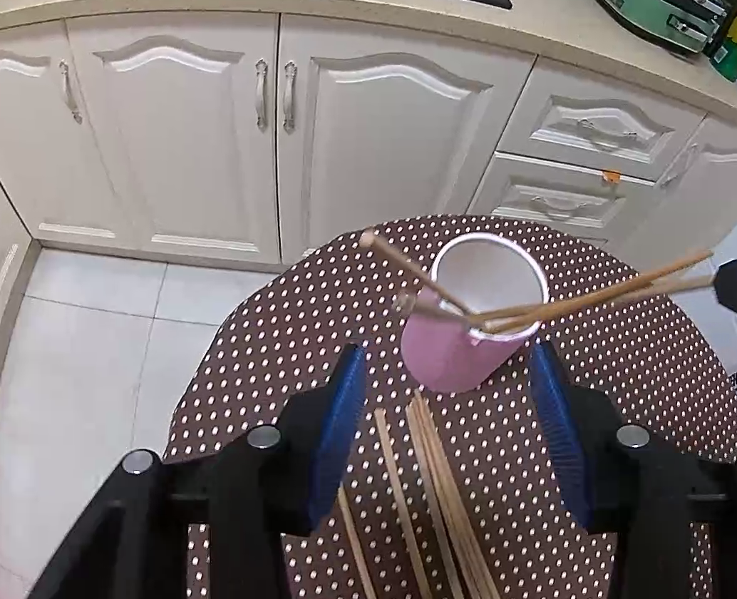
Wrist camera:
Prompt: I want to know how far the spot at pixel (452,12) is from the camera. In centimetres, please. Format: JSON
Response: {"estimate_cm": 51.3}

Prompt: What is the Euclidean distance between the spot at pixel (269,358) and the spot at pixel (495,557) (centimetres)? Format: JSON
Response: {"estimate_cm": 22.8}

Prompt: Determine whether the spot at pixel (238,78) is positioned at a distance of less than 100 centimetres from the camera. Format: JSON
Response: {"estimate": true}

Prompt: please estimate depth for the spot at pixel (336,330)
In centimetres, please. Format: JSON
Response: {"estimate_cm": 35.8}

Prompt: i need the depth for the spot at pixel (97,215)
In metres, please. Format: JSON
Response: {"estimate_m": 0.938}

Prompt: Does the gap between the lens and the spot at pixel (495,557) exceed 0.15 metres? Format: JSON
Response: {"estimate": true}

